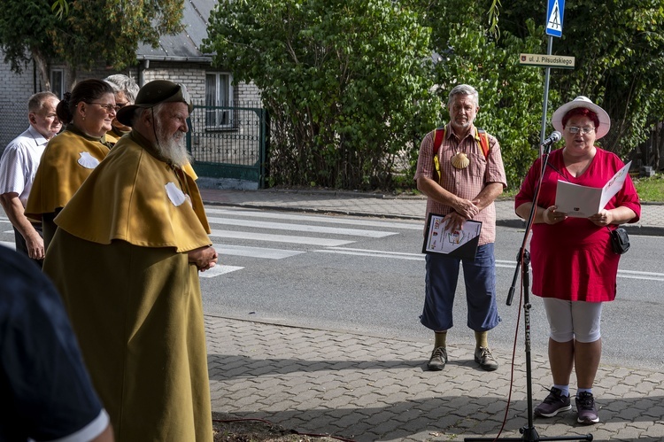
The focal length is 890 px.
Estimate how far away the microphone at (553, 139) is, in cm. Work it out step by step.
Edge pixels: (543, 146), (558, 131)
True size across the view: about 11.0 cm
Size in the image = sqrt((558 - 543)^2 + (146 - 131)^2) = 21 px
Depth = focal length * true size / size in the image = 890 * 11.0 / 21 = 466.2 cm
